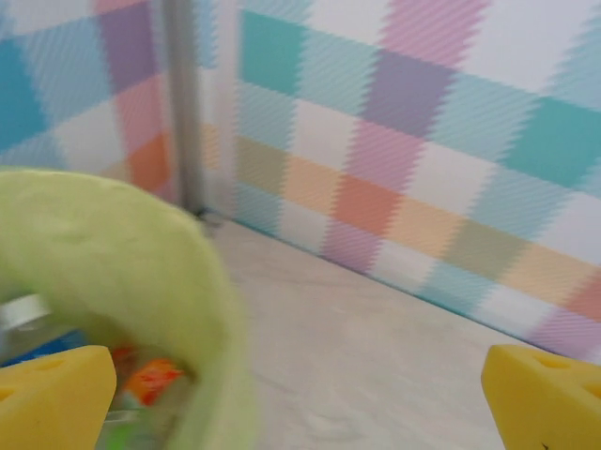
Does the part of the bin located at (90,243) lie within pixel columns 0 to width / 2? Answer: yes
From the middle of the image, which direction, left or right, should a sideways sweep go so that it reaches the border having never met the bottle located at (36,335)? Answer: right
